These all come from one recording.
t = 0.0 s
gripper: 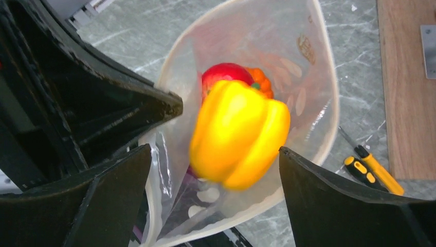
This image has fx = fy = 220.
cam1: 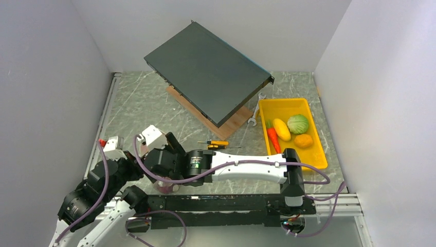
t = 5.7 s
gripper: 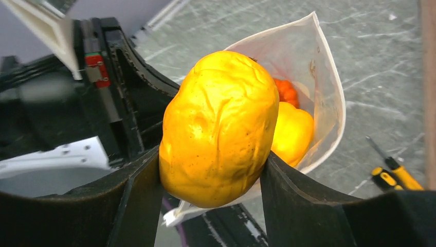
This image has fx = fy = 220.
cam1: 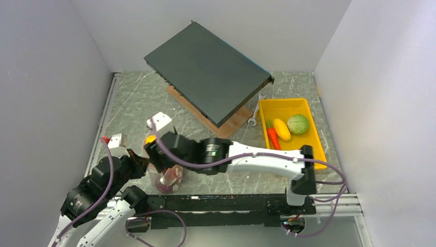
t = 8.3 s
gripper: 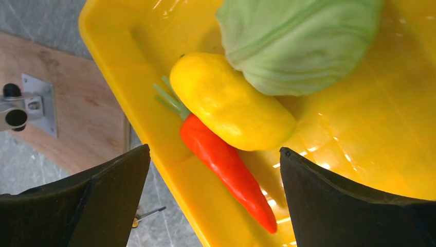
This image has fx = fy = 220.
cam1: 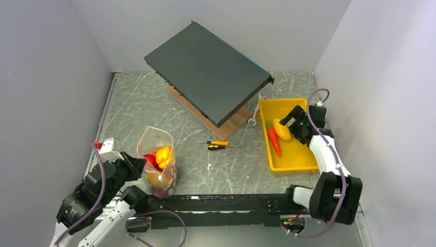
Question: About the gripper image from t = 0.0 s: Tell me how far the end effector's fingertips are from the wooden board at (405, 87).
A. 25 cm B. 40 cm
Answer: B.

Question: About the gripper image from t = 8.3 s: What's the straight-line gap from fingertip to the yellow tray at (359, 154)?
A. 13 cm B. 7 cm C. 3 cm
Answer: A.

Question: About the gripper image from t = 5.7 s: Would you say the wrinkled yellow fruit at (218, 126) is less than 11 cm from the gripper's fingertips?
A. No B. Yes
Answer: B.

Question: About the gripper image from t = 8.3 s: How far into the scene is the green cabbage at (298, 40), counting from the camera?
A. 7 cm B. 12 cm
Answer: B.

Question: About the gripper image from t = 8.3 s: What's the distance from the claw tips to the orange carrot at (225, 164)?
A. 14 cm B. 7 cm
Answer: B.

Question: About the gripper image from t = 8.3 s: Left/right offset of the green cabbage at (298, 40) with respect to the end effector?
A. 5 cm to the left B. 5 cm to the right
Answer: B.

